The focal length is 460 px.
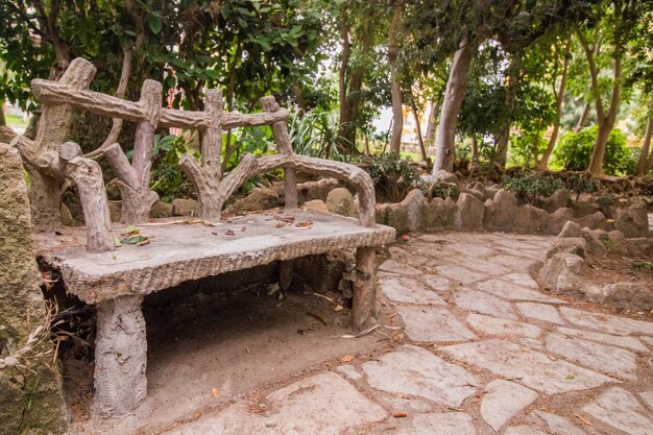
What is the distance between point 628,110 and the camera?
2225 centimetres

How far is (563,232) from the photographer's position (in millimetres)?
4398

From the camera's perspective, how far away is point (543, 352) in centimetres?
242

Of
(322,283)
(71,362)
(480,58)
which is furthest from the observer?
(480,58)

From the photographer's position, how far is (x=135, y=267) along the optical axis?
4.76 ft

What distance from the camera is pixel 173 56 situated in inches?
113

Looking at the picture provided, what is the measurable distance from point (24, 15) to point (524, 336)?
3577 millimetres

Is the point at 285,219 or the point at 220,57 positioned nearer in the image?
the point at 285,219

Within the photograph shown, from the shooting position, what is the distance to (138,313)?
156 cm

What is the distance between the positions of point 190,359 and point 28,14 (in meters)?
2.51

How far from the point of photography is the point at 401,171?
5.30 m

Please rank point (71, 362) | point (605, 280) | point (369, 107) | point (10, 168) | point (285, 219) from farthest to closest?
point (369, 107), point (605, 280), point (285, 219), point (71, 362), point (10, 168)

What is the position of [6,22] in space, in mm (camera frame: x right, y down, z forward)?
(-2035, -1242, 2920)

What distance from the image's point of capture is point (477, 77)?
7.58 meters

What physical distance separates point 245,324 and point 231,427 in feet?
2.62

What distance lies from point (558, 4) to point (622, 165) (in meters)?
7.65

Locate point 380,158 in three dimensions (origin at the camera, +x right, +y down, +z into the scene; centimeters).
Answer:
(64, -71, 547)

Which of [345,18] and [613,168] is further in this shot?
[613,168]

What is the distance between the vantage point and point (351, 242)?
2.16m

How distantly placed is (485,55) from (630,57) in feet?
18.7

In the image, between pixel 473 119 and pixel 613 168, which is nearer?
pixel 473 119

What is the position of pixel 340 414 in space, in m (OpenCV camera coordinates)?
(0.05, 0.74, 1.73)

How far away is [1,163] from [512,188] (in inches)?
238
